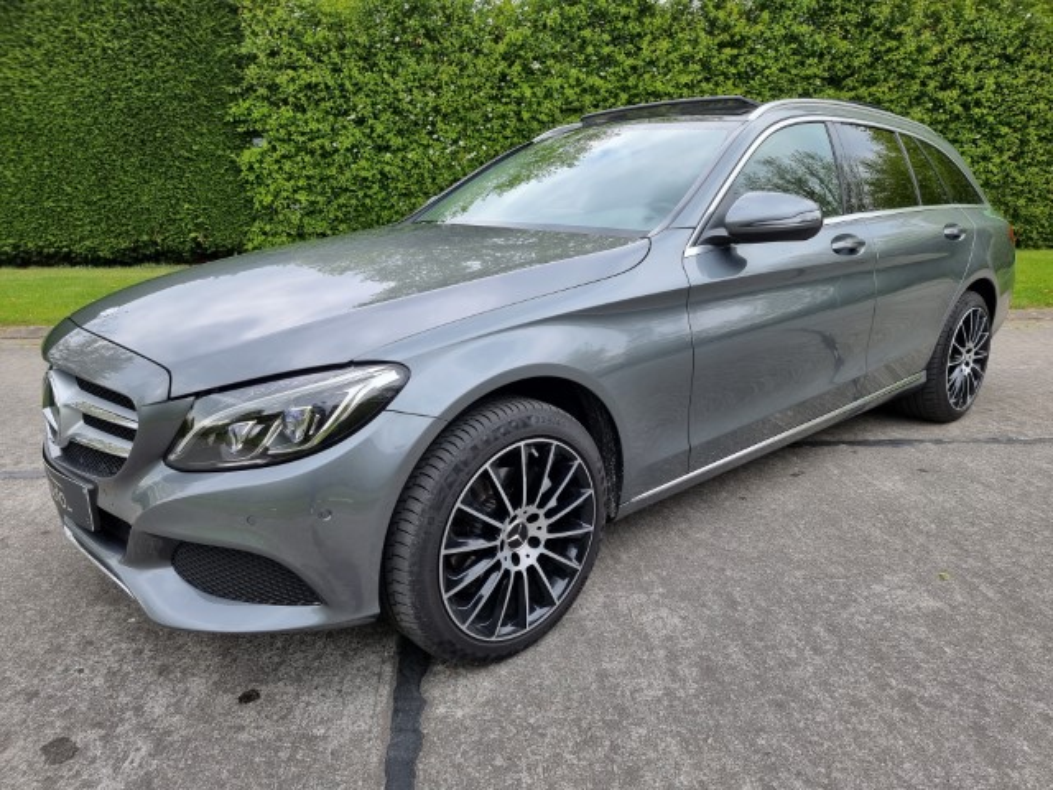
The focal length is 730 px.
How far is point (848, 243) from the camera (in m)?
2.53
